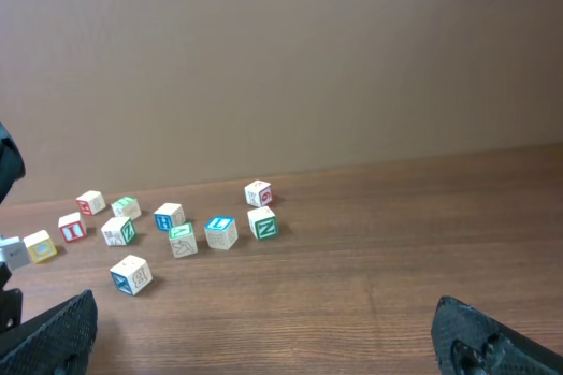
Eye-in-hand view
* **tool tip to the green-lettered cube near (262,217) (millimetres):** 356
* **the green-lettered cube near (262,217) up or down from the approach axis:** down
